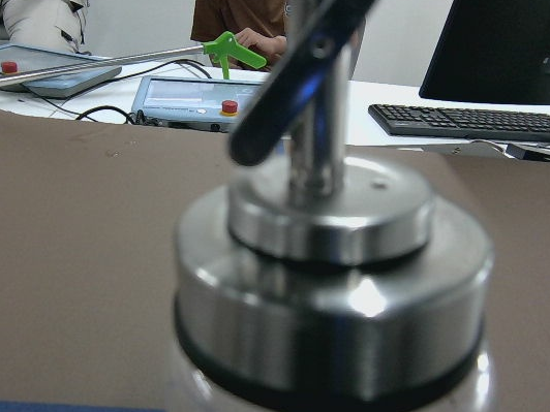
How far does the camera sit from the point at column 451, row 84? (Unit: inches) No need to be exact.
Close to 27 inches.
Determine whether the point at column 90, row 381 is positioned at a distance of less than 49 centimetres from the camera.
Yep
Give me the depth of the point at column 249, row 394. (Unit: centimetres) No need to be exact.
Roughly 16 centimetres from the viewpoint.
